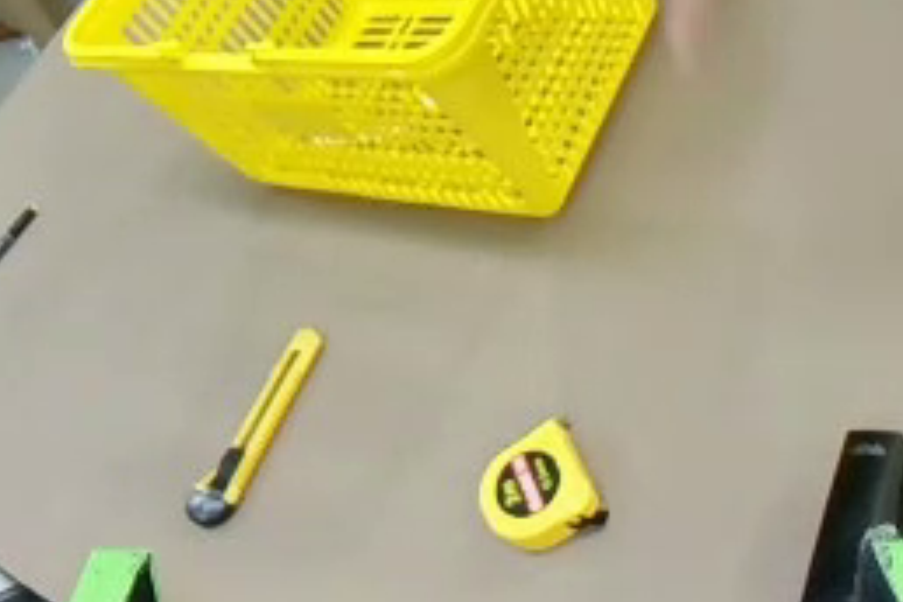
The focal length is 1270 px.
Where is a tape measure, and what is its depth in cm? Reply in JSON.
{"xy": [540, 502], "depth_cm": 64.8}
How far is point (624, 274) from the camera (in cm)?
74.6
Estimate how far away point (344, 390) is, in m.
0.787
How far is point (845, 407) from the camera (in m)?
0.627
